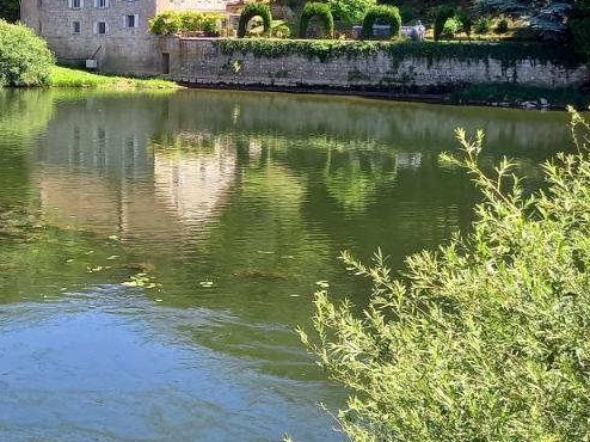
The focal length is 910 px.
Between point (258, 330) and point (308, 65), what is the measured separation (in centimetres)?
4361

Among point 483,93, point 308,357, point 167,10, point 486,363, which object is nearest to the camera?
point 486,363

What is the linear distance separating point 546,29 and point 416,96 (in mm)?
8097

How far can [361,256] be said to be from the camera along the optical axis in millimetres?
22334

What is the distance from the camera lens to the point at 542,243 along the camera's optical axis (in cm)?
730

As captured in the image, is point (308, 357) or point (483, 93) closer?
point (308, 357)

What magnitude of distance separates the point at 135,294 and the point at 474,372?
41.8 feet

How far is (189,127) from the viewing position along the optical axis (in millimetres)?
43414

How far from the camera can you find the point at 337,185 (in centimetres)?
3060

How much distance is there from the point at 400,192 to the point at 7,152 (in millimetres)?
15175

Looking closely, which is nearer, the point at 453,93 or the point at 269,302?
the point at 269,302

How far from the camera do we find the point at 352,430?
325 inches

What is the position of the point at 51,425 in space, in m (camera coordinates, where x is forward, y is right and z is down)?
(13.47, -3.57, 3.01)

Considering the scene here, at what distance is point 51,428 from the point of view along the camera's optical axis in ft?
44.0

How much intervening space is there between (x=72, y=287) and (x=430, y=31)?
4523 cm

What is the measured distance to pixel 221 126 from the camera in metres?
44.1

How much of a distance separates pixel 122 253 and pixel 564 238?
16440 mm

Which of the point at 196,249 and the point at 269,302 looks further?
the point at 196,249

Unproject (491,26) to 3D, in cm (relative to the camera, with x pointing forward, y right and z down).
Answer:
(5955, 1226, -1236)

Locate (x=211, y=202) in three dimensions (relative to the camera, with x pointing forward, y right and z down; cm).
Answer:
(2788, -253, -57)

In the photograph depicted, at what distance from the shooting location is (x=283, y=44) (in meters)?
59.9

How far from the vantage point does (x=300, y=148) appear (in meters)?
38.0

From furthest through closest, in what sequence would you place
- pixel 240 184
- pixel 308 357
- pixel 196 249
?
pixel 240 184 > pixel 196 249 > pixel 308 357
